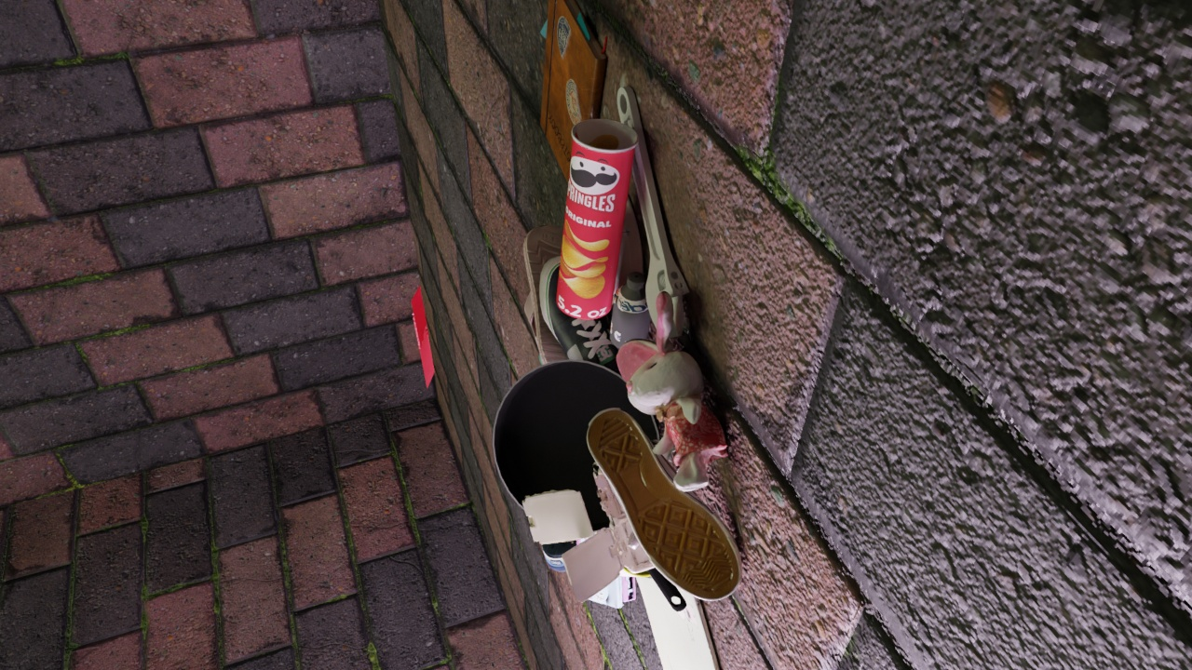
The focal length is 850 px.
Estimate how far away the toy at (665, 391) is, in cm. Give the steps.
Edge pixels: (663, 292), (692, 491)
Physical span across the line of sight ~ 21.2 cm
Apparent span = sqrt((692 - 663)**2 + (491 - 292)**2) = 201 px
Distance = focal length * physical span / apparent span = 850 * 21.2 / 201 = 89.7 cm
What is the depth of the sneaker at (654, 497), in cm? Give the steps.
Edge pixels: (588, 426), (731, 594)
Physical span across the line of sight ~ 24.8 cm
Apparent span = sqrt((731 - 588)**2 + (594 - 426)**2) = 221 px
Distance = focal length * physical span / apparent span = 850 * 24.8 / 221 = 95.4 cm
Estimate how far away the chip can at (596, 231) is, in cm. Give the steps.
Edge pixels: (606, 119), (587, 320)
Physical span across the line of sight ~ 22.4 cm
Apparent span = sqrt((606 - 587)**2 + (320 - 119)**2) = 202 px
Distance = focal length * physical span / apparent span = 850 * 22.4 / 202 = 94.3 cm
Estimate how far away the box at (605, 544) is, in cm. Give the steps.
Edge pixels: (540, 494), (594, 600)
Physical span across the line of sight ~ 14.0 cm
Apparent span = sqrt((594 - 540)**2 + (600 - 494)**2) = 119 px
Distance = focal length * physical span / apparent span = 850 * 14.0 / 119 = 100.0 cm
